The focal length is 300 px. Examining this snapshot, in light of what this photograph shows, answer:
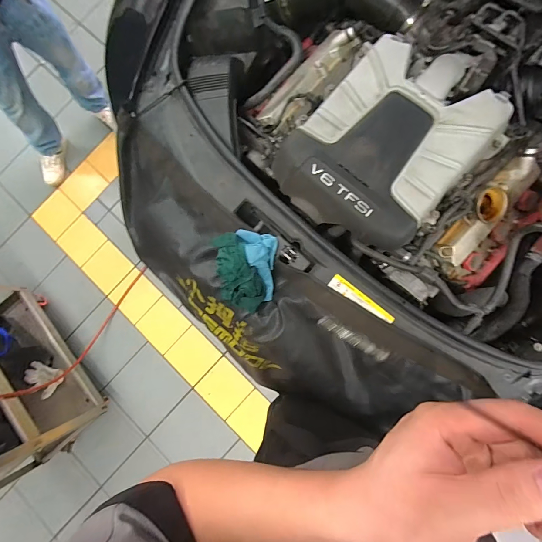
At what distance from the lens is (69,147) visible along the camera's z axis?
1593 mm

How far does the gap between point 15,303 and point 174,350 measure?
0.74 meters

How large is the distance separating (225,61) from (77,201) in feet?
4.18

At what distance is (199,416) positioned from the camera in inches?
54.76

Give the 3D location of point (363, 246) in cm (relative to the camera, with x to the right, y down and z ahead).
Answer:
(19.7, -5.2, 64.5)

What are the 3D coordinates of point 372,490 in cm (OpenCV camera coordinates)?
(6.0, 12.9, 17.8)

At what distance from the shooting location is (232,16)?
2.239 ft

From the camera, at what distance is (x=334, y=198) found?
0.61 m

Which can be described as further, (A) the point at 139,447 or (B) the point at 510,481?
(A) the point at 139,447

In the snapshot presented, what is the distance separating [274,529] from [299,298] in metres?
0.43

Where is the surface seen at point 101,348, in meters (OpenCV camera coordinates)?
(-0.797, 0.366, 1.424)

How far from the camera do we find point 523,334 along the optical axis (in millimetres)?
669

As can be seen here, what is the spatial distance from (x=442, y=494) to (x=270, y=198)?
0.55 meters

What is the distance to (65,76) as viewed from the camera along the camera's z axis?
4.294 feet

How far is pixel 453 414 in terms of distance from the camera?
0.549ft

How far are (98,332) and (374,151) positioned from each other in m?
1.41

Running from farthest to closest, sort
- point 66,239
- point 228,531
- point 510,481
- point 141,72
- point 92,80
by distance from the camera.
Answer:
point 66,239 → point 92,80 → point 141,72 → point 228,531 → point 510,481

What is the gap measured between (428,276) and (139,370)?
4.401 ft

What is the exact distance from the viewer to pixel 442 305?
0.68 m

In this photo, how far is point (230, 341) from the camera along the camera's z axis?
74.2 cm

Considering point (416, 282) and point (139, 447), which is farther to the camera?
point (139, 447)

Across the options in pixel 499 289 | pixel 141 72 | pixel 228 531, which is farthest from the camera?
pixel 141 72
